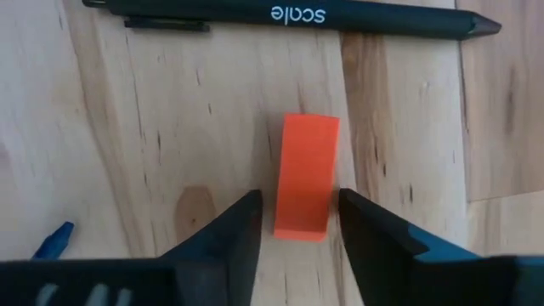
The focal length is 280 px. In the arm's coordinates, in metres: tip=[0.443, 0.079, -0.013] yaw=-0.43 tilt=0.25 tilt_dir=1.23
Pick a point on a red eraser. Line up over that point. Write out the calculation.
Red eraser: at (307, 177)
Where the gripper would land: (303, 200)
Offset right in the image ≈ 0.000 m
Offset up in the image ≈ 0.012 m
Image right, in the arm's axes = (cos(yaw), sin(yaw)) = (cos(-0.43), sin(-0.43)) = (0.909, -0.417)
Image up, in the arm's axes = (-sin(yaw), cos(yaw)) = (0.417, 0.909)
Move = offset right × image right + offset up × image up = 0.000 × (0.909, -0.417) + 0.012 × (0.417, 0.909) = (0.005, 0.011) m
Target = tip + move = (0.443, 0.079) + (0.005, 0.011) = (0.448, 0.090) m
Distance to move = √(0.005² + 0.011²) = 0.012 m
Lined up already (within 0.02 m)? 0.012 < 0.02, so yes
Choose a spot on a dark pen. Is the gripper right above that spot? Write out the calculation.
Dark pen: at (290, 14)
Where the gripper would land: (303, 200)
Offset right in the image ≈ -0.007 m
Offset up in the image ≈ 0.065 m
Image right, in the arm's axes = (cos(yaw), sin(yaw)) = (cos(-0.43), sin(-0.43)) = (0.909, -0.417)
Image up, in the arm's axes = (-sin(yaw), cos(yaw)) = (0.417, 0.909)
Move = offset right × image right + offset up × image up = -0.007 × (0.909, -0.417) + 0.065 × (0.417, 0.909) = (0.021, 0.062) m
Target = tip + move = (0.443, 0.079) + (0.021, 0.062) = (0.464, 0.141) m
Distance to move = √(0.021² + 0.062²) = 0.065 m
Lined up (within 0.02 m)? 0.065 ≥ 0.02, so no
